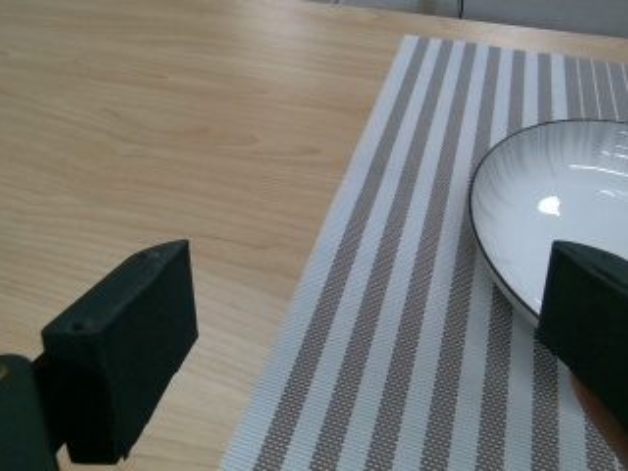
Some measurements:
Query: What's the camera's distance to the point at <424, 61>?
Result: 39.0 centimeters
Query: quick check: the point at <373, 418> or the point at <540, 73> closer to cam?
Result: The point at <373, 418>
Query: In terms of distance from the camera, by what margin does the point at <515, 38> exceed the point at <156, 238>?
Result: 14.0 centimeters
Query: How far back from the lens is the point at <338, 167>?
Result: 30.4 centimeters
